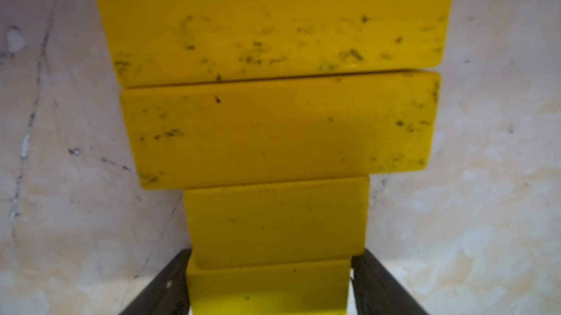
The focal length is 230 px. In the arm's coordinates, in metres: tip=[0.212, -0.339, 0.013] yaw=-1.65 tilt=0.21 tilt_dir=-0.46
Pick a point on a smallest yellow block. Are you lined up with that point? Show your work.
Smallest yellow block: at (269, 295)
Spot straight below the gripper: (272, 263)
Error right in the image ≈ -0.002 m
Error up in the image ≈ -0.002 m
Image right, in the arm's axes = (cos(yaw), sin(yaw)) = (cos(-1.65), sin(-1.65)) = (-0.079, -0.997)
Image up, in the arm's axes = (-sin(yaw), cos(yaw)) = (0.997, -0.079)
Move = error right × image right + error up × image up = -0.002 × (-0.079, -0.997) + (-0.002) × (0.997, -0.079) = (-0.002, 0.002) m
New position = tip + move = (0.212, -0.339) + (-0.002, 0.002) = (0.210, -0.337) m
Length of the move = √((-0.002)² + 0.002²) = 0.003 m
Lined up (within 0.02 m)? 0.003 < 0.02, so yes
